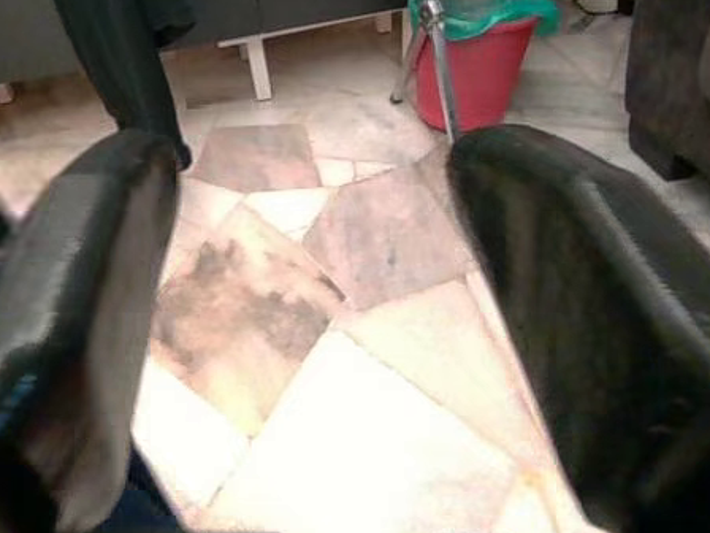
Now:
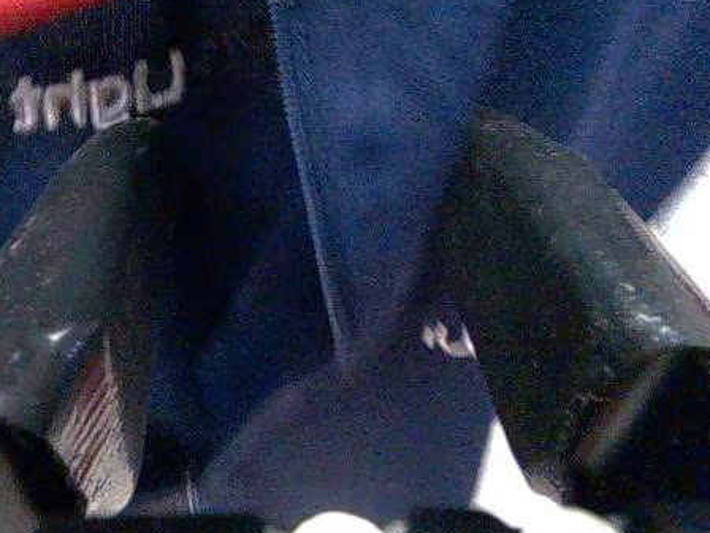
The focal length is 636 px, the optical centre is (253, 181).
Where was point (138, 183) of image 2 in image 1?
on the gripper
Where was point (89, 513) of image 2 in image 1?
on the gripper
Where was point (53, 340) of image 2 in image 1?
moved
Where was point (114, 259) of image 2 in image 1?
on the gripper
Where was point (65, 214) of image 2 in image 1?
on the gripper
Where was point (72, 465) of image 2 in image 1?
on the gripper
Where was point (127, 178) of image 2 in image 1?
on the gripper
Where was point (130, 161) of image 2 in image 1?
on the gripper
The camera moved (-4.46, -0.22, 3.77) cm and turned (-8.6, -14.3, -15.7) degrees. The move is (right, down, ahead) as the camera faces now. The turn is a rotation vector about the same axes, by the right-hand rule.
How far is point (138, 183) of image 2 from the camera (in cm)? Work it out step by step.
In image 1: it moves with the camera, so can't triangulate
Depth ≈ 7.8 cm
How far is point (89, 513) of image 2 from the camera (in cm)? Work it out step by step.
In image 1: it moves with the camera, so can't triangulate
Depth ≈ 6.1 cm
